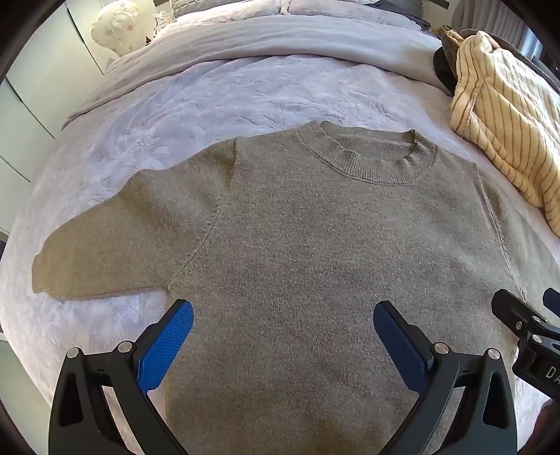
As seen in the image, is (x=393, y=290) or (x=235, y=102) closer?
(x=393, y=290)

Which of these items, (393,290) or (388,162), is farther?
(388,162)

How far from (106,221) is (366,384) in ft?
1.01

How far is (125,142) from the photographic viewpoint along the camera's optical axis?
26.7 cm

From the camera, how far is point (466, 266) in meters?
0.15

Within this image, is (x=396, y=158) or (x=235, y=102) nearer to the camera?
(x=396, y=158)

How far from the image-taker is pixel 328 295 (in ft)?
0.53

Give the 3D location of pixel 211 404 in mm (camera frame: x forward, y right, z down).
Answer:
(136, -58, 140)

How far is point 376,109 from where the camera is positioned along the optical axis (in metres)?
0.24

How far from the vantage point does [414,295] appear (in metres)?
0.15

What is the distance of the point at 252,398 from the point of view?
0.447 ft

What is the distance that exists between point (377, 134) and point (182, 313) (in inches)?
10.06

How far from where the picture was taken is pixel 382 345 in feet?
0.46

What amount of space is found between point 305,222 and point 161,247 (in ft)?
0.45

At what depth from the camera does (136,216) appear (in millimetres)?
194

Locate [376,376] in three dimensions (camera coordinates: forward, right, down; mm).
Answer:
(129, 73, 107)

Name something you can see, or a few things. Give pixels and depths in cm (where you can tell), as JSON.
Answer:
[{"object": "pale lilac quilted bedspread", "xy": [175, 105], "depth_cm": 28.9}, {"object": "grey-green knit sweater", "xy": [298, 245], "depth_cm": 17.7}, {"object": "folded grey duvet", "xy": [263, 35]}]
